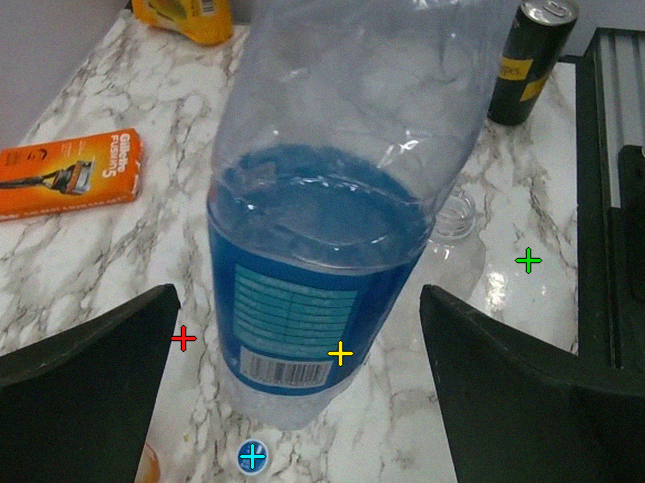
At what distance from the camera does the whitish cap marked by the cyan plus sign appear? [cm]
36.6 centimeters
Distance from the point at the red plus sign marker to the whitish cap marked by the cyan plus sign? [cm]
13.6 centimeters
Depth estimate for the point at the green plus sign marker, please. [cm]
45.7 centimeters
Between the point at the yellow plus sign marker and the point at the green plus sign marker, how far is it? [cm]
38.1 centimeters
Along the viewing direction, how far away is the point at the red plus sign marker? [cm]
43.5 centimeters
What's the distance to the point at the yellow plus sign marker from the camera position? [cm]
13.9 centimeters
